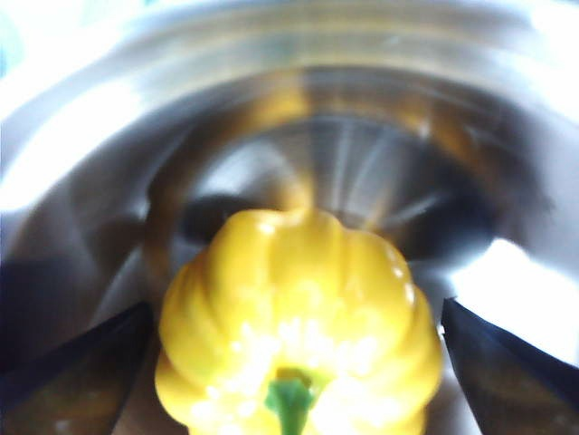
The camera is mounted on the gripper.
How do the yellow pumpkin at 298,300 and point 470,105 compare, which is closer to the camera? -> yellow pumpkin at 298,300
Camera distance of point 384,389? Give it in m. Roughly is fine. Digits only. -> 0.10
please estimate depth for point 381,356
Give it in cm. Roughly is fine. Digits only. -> 9
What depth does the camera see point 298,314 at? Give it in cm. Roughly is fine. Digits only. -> 9
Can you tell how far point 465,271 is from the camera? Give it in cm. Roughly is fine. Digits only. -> 13
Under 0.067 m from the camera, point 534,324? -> No
